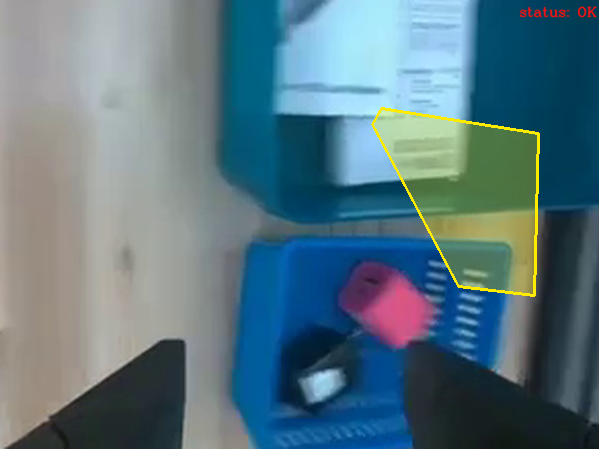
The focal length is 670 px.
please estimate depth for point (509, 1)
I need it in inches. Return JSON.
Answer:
{"estimate_in": 16.8}
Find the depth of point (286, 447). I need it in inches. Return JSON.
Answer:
{"estimate_in": 12.8}
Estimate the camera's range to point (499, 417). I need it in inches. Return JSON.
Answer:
{"estimate_in": 3.1}
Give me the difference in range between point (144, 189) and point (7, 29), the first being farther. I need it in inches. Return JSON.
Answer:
{"estimate_in": 1.8}
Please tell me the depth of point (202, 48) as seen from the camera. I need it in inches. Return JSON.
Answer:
{"estimate_in": 12.7}
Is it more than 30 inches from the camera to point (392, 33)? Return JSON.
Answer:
{"estimate": false}
